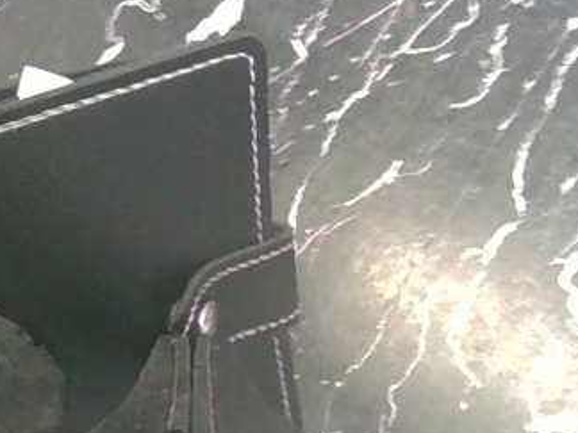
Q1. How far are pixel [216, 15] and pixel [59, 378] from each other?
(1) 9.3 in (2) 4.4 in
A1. 1

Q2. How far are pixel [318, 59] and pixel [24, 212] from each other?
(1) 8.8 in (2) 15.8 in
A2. 1

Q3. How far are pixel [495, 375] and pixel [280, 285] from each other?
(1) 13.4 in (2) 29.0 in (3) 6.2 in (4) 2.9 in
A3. 3

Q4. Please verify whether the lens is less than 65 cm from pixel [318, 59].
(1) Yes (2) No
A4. 1

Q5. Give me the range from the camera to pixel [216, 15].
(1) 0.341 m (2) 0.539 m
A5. 1

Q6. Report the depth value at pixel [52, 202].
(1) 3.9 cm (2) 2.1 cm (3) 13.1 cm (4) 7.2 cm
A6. 3

